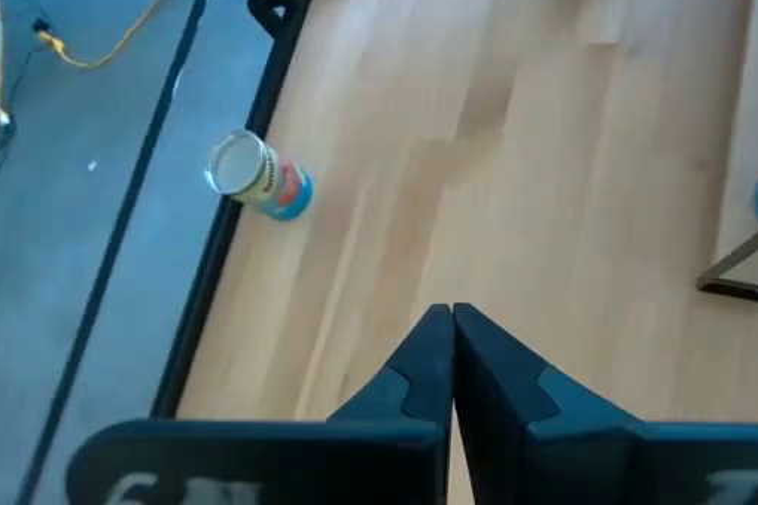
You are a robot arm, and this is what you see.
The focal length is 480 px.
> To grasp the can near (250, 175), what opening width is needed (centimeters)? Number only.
6.2
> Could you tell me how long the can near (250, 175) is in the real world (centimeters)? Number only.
11.3
